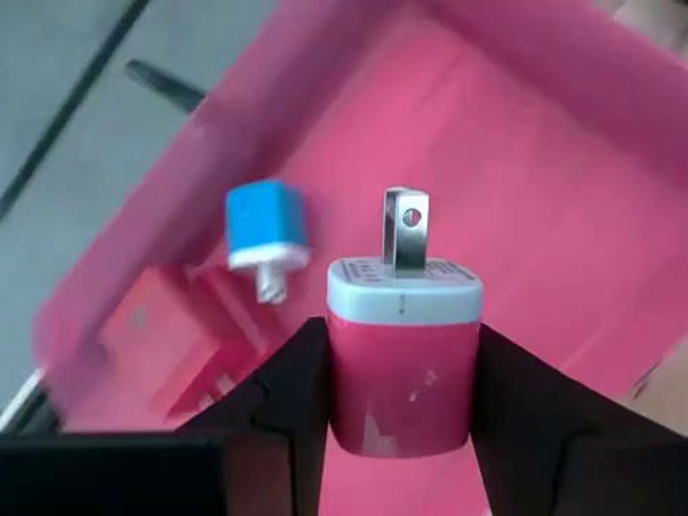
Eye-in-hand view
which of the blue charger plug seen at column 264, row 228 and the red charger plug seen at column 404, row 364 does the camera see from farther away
The blue charger plug.

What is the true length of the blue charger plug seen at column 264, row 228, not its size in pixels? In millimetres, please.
About 60mm.

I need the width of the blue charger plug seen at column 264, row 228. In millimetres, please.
About 39mm.

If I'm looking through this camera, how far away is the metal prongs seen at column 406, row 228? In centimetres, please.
About 8.9cm.

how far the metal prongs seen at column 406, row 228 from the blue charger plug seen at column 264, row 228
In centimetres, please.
About 14.2cm.

